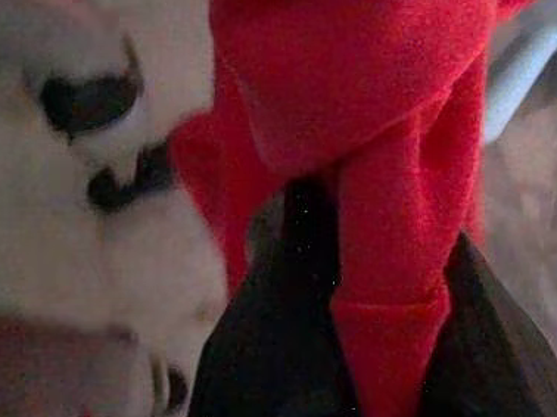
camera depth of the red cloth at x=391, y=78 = 5.7 cm
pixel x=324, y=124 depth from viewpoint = 6.1 cm
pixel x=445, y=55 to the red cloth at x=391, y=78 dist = 0.6 cm
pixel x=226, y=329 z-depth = 6.3 cm
